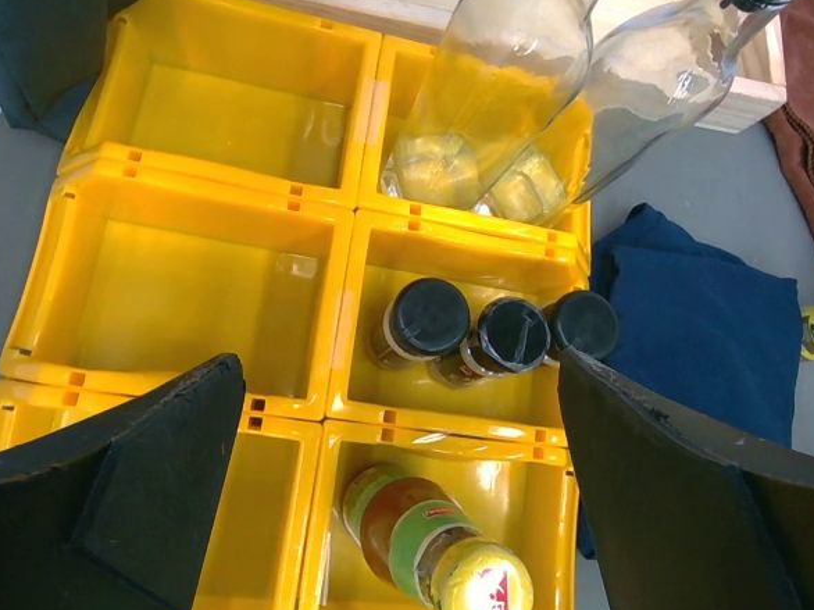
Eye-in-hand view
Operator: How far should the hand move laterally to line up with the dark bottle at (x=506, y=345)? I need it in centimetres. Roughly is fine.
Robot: right by 6 centimetres
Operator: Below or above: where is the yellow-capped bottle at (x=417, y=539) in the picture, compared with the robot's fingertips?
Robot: below
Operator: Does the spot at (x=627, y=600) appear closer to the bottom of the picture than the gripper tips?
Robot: yes
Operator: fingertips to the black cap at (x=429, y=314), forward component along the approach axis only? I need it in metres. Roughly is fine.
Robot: ~0.09 metres
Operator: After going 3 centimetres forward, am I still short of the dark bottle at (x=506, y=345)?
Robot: yes
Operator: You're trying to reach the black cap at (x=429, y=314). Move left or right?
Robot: right
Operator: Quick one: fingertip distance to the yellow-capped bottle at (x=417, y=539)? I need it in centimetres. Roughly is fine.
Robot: ~10 centimetres
